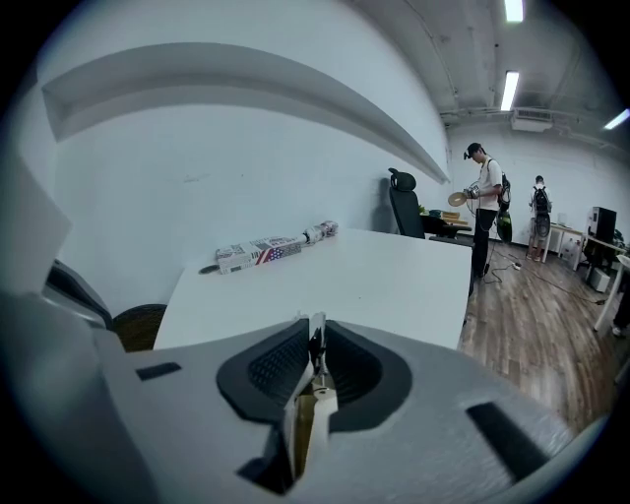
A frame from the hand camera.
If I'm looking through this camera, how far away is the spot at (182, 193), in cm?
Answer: 36.8
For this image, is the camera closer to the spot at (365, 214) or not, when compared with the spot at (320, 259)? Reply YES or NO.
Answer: NO
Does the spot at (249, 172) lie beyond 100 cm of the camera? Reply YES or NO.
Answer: NO
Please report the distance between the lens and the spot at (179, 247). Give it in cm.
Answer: 39.3
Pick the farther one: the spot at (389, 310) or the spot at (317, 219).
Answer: spot at (317, 219)
